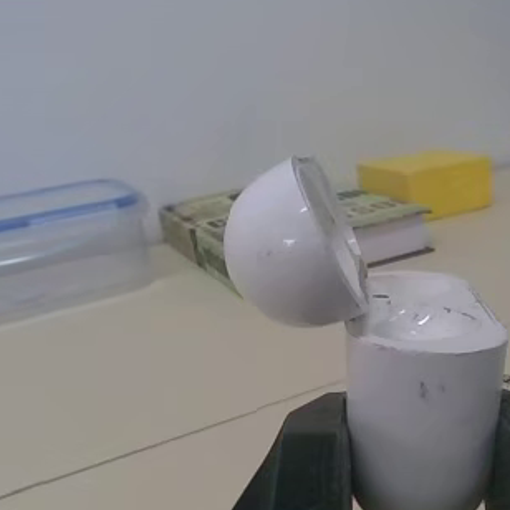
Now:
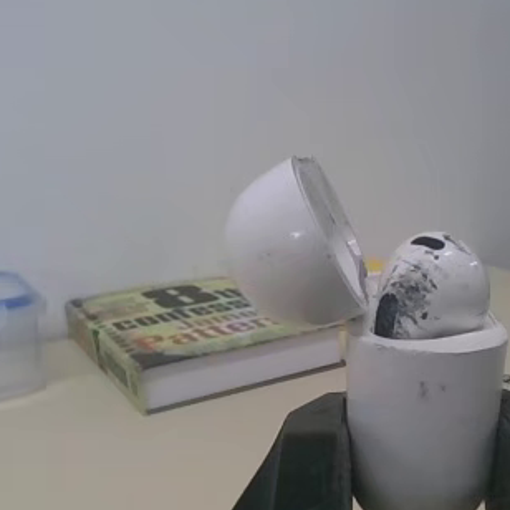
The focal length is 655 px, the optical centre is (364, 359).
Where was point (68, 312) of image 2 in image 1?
[162, 217]
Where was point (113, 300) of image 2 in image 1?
[203, 204]
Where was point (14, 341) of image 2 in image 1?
[123, 239]
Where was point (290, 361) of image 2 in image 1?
[375, 249]
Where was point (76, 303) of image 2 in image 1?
[170, 209]
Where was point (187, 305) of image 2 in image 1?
hidden
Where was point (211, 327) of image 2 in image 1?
hidden
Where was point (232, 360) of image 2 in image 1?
hidden
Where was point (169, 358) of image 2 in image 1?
hidden
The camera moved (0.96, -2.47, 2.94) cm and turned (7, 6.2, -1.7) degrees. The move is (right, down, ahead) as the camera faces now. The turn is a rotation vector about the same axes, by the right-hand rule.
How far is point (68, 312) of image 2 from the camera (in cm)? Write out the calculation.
Match in image 1: (162, 217)
Lens distortion: small
Corrected for the turn = (162, 217) rotated by (-7, -6.2, 1.7) degrees = (90, 288)
Disparity in y = 288 - 312 = -24 px
Pixels from centre = 288 - 359 = -71 px
Depth = (focal length * move down - pixels from centre * move ahead) / disparity = (655 * (-2.47) - (-71) * 2.94) / (-24) = (-1617.85 - (-208.74)) / (-24) = -1409.11 / (-24) = 58.7 cm
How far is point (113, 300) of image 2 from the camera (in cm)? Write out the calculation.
Match in image 1: (203, 204)
Lens distortion: small
Corrected for the turn = (203, 204) rotated by (-7, -6.2, 1.7) degrees = (133, 277)
Disparity in y = 277 - 300 = -23 px
Pixels from centre = 277 - 359 = -82 px
Depth = (focal length * move down - pixels from centre * move ahead) / disparity = (655 * (-2.47) - (-82) * 2.94) / (-23) = (-1617.85 - (-241.08)) / (-23) = -1376.77 / (-23) = 59.9 cm
